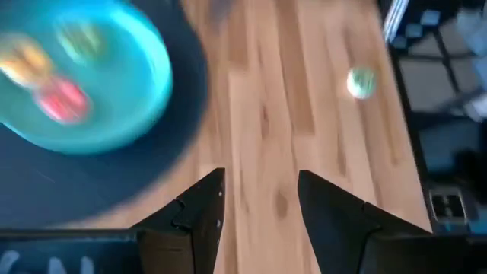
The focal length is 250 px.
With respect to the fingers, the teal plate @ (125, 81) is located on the left.
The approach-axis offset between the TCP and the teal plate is 23.5 centimeters.
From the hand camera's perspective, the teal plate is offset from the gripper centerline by 1.7 centimeters up.
